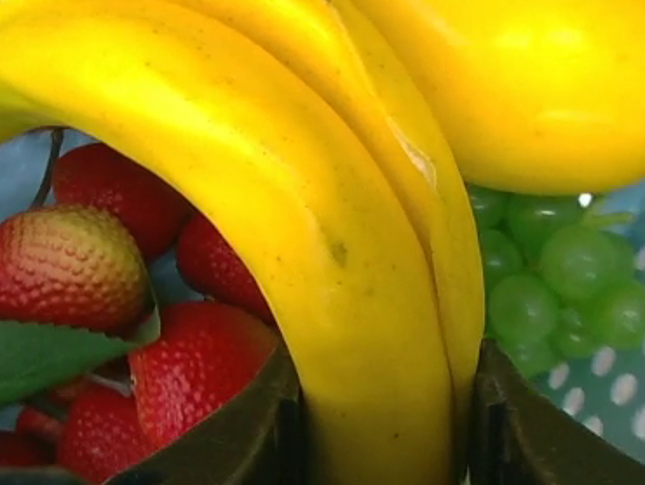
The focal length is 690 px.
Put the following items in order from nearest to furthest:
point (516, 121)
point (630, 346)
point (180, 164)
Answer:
point (180, 164), point (516, 121), point (630, 346)

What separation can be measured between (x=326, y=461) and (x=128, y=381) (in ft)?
0.265

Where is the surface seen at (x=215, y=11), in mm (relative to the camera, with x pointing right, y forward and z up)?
(-17, 113, 37)

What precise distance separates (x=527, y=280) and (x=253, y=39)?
96 mm

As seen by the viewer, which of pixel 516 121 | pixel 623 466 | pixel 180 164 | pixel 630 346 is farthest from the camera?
pixel 630 346

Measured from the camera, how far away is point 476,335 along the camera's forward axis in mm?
120

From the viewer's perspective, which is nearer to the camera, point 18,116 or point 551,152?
point 18,116

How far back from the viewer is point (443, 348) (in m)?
0.111

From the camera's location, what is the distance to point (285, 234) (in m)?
0.101

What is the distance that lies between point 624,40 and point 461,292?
67 mm

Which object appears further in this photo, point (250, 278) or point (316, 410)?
point (250, 278)

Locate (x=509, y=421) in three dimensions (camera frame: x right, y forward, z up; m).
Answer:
(0.026, 0.093, -0.025)

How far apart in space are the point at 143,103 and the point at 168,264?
0.359ft

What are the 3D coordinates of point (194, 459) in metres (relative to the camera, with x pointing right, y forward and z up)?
(-0.015, 0.083, -0.026)

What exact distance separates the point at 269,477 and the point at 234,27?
0.228 ft

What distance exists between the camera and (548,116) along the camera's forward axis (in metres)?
0.143

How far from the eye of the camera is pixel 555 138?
145 mm

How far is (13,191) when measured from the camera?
229mm

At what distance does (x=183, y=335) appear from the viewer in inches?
6.53

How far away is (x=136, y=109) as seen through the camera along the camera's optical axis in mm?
104

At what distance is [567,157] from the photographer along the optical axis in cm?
14.8

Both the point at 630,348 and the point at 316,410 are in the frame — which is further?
the point at 630,348

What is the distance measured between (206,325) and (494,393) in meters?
0.083
